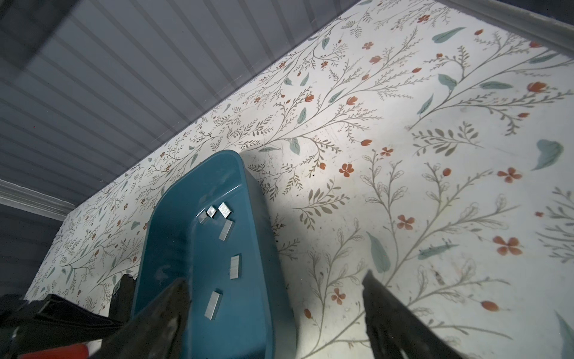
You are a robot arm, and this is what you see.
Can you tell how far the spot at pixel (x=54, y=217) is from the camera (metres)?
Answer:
Roughly 0.714 m
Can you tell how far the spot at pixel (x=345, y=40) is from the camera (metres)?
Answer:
Roughly 0.355 m
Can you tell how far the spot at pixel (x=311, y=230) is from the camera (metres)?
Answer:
Roughly 0.223 m
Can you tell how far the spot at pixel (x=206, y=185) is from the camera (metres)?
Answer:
Roughly 0.308 m
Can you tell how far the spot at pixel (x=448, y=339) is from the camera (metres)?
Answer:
Roughly 0.137 m
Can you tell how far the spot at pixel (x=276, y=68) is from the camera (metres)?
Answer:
Roughly 0.435 m
